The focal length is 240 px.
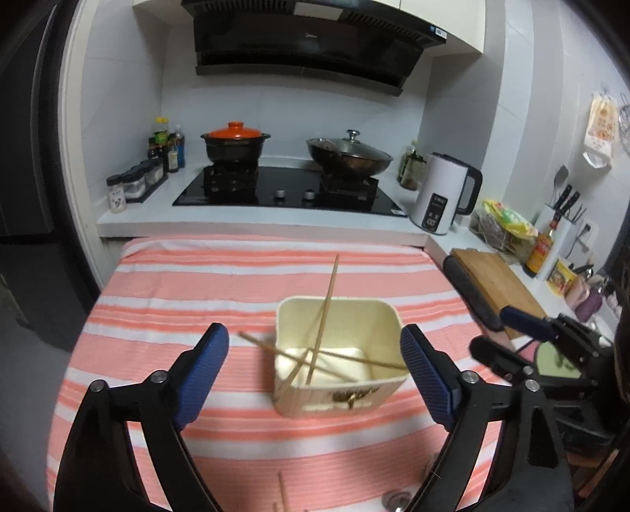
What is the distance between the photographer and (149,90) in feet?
2.09

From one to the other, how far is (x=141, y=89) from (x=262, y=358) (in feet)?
3.34

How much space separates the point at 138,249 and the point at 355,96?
105.8cm

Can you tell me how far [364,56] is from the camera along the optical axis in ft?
2.26

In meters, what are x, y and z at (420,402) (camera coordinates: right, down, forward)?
(0.177, 0.233, 0.322)

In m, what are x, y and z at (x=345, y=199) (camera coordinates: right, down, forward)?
(0.111, -0.206, 0.804)

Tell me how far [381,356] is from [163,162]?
3.362ft

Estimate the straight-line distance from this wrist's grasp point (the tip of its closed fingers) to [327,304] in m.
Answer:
0.19

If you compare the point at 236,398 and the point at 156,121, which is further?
the point at 156,121

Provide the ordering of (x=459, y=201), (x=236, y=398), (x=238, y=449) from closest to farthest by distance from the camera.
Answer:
1. (x=238, y=449)
2. (x=236, y=398)
3. (x=459, y=201)

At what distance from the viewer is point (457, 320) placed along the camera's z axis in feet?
1.56

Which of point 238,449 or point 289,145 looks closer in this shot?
point 238,449

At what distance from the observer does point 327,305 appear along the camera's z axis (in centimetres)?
31.9

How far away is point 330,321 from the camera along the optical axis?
0.35 m

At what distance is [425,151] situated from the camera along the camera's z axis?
101.2 centimetres

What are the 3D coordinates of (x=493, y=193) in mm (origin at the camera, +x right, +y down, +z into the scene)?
(717, -268, 742)

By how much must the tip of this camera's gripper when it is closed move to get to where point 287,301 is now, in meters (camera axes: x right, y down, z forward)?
(-0.033, 0.018, 0.181)

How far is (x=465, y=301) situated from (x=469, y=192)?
0.36 metres

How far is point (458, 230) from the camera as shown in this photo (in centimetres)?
77.1

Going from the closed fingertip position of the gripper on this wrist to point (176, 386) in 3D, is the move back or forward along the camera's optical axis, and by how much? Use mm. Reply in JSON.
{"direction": "back", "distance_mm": 63}

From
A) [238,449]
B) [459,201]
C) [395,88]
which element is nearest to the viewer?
[238,449]

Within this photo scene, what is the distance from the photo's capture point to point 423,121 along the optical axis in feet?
3.23

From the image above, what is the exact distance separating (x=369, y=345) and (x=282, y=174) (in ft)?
2.56

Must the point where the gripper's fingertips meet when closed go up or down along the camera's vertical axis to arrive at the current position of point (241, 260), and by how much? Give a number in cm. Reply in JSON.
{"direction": "up", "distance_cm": 3.5}

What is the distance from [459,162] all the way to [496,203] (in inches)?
12.47

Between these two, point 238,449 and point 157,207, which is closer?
point 238,449

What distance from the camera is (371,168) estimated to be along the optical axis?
0.76 m
